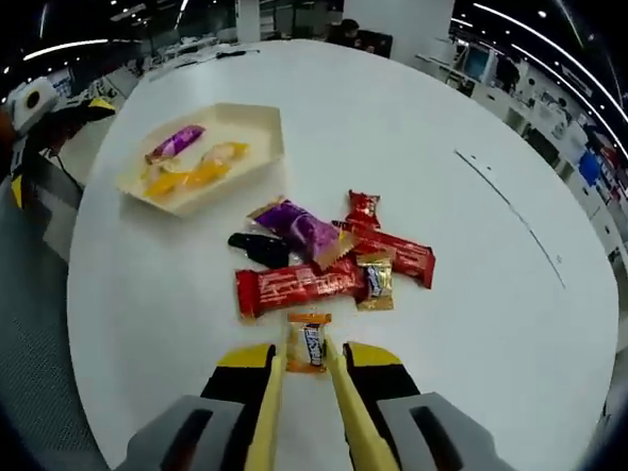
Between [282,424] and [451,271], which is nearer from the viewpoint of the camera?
[282,424]

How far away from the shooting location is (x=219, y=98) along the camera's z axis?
37.2 centimetres

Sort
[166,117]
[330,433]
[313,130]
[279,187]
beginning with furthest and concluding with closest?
[166,117] > [313,130] > [279,187] > [330,433]

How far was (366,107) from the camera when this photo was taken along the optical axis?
14.07 inches

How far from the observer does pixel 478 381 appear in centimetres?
11.6

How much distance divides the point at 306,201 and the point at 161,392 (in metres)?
0.204

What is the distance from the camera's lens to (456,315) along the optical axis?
0.494ft

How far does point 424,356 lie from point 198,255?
0.193 metres

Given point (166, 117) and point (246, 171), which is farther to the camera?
point (166, 117)

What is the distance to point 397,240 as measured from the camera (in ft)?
0.571

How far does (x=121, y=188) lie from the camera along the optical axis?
0.174m

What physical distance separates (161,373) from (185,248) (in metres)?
0.107

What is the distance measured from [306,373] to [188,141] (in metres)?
0.298

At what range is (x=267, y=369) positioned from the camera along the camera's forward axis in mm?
76

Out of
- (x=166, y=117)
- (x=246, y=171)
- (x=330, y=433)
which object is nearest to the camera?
(x=330, y=433)

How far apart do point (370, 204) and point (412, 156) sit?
0.138m

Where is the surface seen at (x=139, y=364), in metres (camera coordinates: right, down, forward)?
(-0.132, 0.096, 0.111)

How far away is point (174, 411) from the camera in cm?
4.3

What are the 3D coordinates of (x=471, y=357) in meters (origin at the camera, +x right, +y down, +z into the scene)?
(0.128, 0.097, 0.129)

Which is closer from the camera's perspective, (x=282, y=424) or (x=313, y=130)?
(x=282, y=424)

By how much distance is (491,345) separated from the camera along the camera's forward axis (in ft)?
0.438

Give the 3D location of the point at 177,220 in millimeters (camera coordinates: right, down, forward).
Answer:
(-131, -16, 188)

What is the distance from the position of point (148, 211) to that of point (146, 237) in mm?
38
